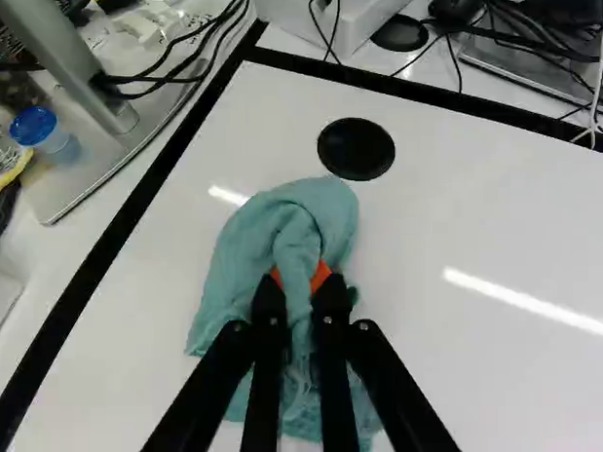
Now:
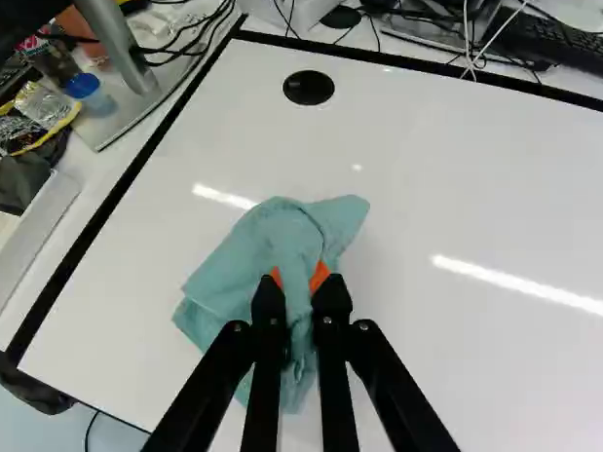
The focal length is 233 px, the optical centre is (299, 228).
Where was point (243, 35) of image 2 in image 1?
[259, 56]
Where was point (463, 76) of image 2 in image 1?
[576, 139]
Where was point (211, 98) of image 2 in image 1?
[211, 162]
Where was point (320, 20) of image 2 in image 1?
[372, 38]
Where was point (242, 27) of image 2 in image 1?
[258, 43]
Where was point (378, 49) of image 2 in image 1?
[459, 88]
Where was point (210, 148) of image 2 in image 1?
[205, 255]
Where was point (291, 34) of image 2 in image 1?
[331, 59]
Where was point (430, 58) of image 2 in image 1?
[534, 109]
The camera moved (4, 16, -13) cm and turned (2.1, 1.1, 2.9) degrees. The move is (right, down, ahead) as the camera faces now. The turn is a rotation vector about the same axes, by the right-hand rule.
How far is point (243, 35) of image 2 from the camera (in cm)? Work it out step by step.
Match in image 1: (259, 56)
Lens distortion: small
Corrected for the turn = (259, 56) rotated by (-2.1, -1.1, -2.9) degrees = (247, 71)
Parallax in y = 71 − 35 = 36 px
Pixels from centre = 71 − 228 = -157 px
Depth = (focal length × move down − pixels from centre × move ahead) ÷ parallax = (233 × 16 − (-157) × (-13)) ÷ 36 = (3728 − 2041) ÷ 36 = 1687 ÷ 36 = 46.9 cm
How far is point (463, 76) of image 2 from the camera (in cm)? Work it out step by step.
Match in image 1: (576, 139)
Lens distortion: too large to triangulate
Depth ≈ 41.8 cm
